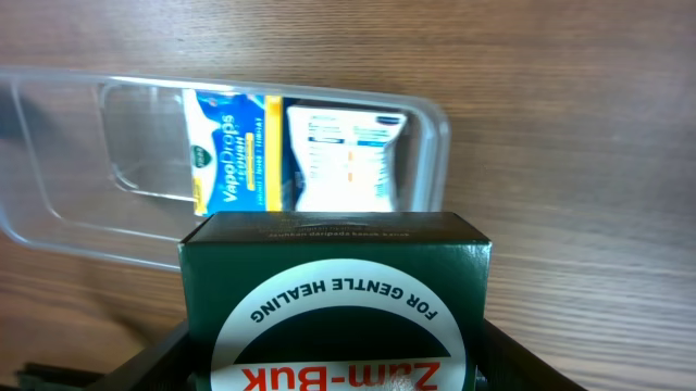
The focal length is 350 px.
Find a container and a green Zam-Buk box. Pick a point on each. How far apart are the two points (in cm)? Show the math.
Container: pixel (98, 199), depth: about 36.3 cm
Green Zam-Buk box: pixel (337, 298), depth: about 7.3 cm
Offset across the image: about 25.5 cm
Depth offset = 36.3 - 7.3 = 29.0 cm
Distance = sqrt(offset across the image^2 + depth offset^2) = sqrt(25.5^2 + 29.0^2) = 38.6 cm
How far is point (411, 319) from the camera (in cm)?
7.5
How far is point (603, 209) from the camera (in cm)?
28.1
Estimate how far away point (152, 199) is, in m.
0.351
